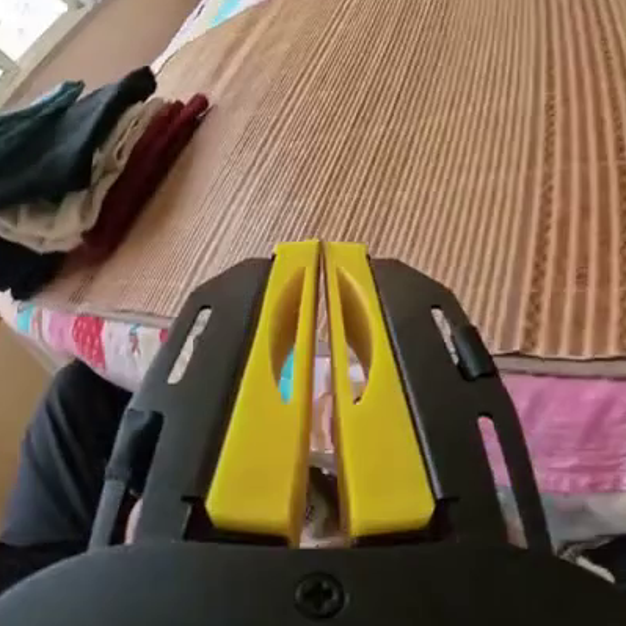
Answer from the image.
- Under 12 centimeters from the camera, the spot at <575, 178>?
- No.
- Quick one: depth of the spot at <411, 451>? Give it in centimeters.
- 7.1 centimeters.
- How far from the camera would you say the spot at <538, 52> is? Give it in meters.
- 0.311 meters.
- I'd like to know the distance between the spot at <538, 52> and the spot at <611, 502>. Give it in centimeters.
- 35.1 centimeters.
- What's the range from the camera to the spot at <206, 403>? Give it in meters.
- 0.077 meters.
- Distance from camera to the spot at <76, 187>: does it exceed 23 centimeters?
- Yes.
